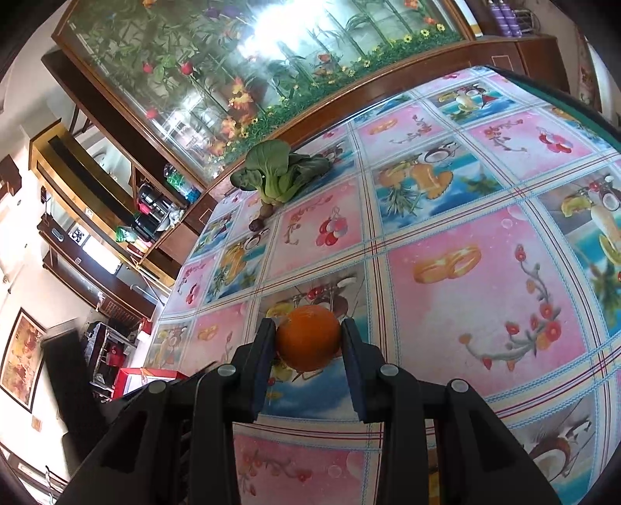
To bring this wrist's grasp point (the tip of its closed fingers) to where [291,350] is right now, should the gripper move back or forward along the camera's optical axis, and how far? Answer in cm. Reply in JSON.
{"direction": "back", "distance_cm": 2.7}

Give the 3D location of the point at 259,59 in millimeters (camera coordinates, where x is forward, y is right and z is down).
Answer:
(804, -228, -953)

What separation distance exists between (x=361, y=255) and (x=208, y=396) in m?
0.16

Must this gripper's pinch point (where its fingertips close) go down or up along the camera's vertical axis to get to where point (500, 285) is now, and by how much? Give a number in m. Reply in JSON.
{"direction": "up", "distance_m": 0.023}

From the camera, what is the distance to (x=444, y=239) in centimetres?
15.4

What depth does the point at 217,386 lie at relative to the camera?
0.218 ft

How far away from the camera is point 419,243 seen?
16.7 cm

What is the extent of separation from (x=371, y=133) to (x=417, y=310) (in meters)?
0.30

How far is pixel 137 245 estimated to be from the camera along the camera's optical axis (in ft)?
5.01

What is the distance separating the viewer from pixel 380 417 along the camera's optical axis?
6.3 centimetres

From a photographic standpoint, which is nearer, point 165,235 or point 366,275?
point 366,275

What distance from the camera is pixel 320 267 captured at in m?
0.22

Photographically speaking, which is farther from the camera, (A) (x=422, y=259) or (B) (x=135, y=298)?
(B) (x=135, y=298)

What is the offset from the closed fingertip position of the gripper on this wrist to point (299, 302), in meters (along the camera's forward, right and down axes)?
(0.080, -0.008, -0.002)

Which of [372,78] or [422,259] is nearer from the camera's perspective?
[422,259]

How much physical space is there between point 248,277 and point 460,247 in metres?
0.23

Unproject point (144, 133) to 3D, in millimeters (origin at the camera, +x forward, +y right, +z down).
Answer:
(998, -948, -751)

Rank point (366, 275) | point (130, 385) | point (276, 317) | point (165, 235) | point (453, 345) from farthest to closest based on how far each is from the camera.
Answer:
point (165, 235)
point (130, 385)
point (276, 317)
point (366, 275)
point (453, 345)

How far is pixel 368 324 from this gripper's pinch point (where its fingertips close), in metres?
0.05

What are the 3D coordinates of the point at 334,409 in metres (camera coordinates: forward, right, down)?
(0.130, 0.017, 0.092)

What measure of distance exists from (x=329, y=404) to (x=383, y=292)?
0.280ft

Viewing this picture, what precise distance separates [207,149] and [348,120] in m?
1.06

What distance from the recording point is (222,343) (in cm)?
24.4

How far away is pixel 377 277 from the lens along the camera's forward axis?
17.4 centimetres

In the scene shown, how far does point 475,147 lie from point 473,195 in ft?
0.26

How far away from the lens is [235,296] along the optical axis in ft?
0.93

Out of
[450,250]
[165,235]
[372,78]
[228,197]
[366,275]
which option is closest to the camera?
[450,250]
